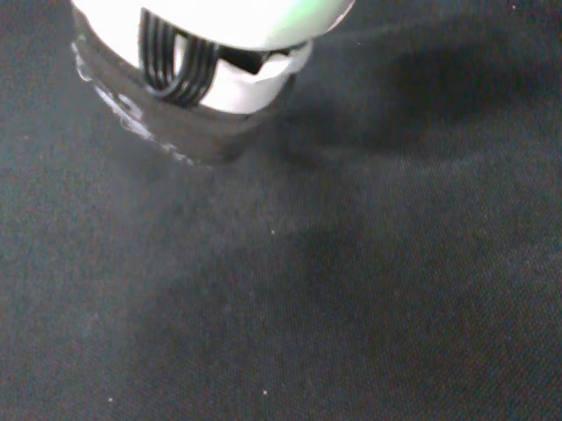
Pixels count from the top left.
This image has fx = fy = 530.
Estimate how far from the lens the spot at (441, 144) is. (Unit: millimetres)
139

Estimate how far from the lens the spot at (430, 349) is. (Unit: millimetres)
110

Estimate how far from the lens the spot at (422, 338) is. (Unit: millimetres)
112

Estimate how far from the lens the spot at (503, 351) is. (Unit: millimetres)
106

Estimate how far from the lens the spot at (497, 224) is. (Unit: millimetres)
122

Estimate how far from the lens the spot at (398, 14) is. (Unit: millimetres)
172

